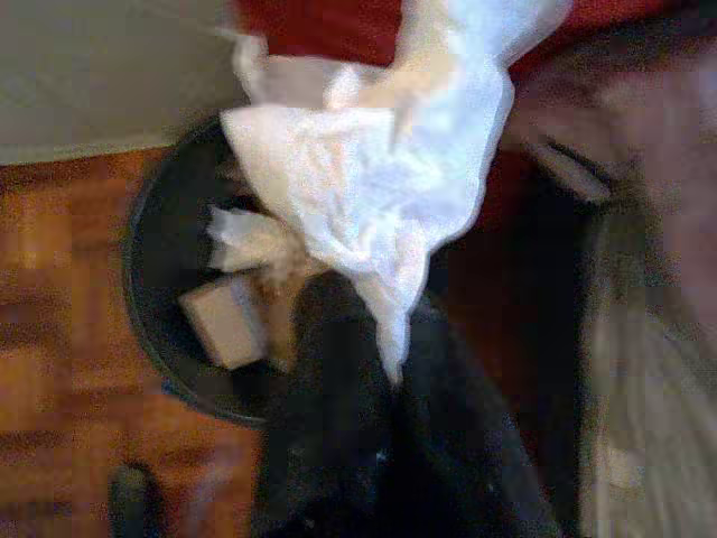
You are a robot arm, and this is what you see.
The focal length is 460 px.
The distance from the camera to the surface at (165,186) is 40 cm.
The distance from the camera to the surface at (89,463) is 66 cm.
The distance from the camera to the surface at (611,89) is 32 cm.
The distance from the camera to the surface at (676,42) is 29 cm.
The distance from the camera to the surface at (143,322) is 38 cm.
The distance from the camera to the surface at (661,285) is 34 cm.
